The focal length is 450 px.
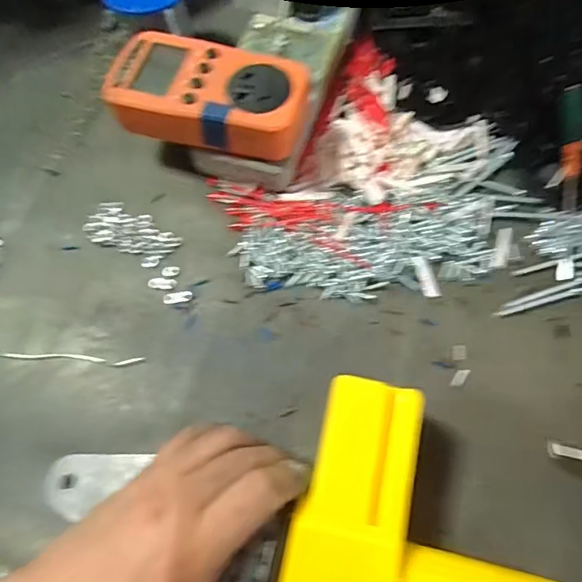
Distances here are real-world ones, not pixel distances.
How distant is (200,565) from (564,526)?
7.53 inches

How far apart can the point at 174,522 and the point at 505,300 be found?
0.780 ft

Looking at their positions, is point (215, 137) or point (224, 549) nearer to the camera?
point (224, 549)

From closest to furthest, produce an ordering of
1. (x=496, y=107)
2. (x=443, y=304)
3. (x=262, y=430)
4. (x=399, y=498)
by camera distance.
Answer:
1. (x=399, y=498)
2. (x=262, y=430)
3. (x=443, y=304)
4. (x=496, y=107)

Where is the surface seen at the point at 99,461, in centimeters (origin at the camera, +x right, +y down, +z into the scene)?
(-10.9, 9.8, 25.6)

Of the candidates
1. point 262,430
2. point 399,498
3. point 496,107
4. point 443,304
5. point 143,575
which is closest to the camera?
point 143,575

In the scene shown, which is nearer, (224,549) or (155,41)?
(224,549)

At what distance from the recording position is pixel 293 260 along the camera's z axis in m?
0.310

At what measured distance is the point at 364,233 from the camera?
12.49 inches

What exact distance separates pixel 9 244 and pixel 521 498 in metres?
0.373

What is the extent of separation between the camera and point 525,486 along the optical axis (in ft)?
0.815

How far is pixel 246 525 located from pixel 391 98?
31.3cm

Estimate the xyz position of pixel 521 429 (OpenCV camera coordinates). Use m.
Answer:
(0.133, 0.080, 0.261)

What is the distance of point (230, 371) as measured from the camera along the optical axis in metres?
0.285

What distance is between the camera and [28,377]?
29.1 cm

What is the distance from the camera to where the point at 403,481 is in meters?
0.208

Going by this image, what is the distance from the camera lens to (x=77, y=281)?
318mm

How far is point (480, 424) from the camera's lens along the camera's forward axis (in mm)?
263

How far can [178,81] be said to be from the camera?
299mm

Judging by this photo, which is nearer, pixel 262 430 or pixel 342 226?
pixel 262 430

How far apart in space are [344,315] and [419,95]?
0.692ft

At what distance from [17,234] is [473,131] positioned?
35.7 cm

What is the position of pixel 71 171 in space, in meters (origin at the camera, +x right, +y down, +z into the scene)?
(-0.177, -0.096, 0.358)
